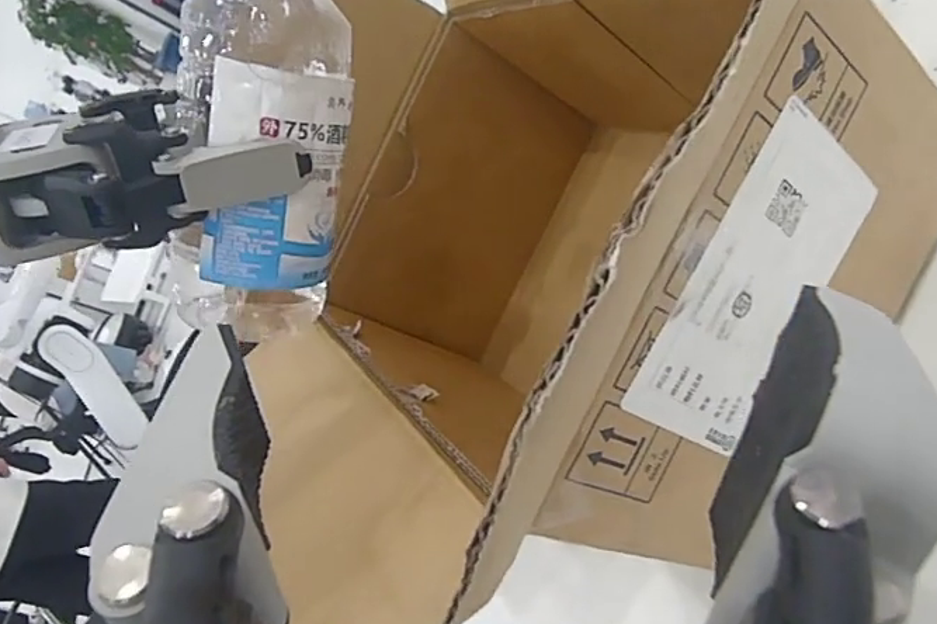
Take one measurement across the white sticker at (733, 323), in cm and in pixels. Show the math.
True size ≈ 12.0 cm
Edges: (671, 432), (837, 141)
Apparent size = √((837 − 671)² + (432 − 141)²) = 335 px
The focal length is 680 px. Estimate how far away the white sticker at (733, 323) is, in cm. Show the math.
Distance from the camera = focal length × true size ÷ apparent size = 680 × 12.0 ÷ 335 = 24.4 cm
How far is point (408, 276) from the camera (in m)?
0.445
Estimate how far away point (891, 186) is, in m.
0.266
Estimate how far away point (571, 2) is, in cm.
32.3
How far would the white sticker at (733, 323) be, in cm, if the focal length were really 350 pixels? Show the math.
Distance from the camera = focal length × true size ÷ apparent size = 350 × 12.0 ÷ 335 = 12.5 cm
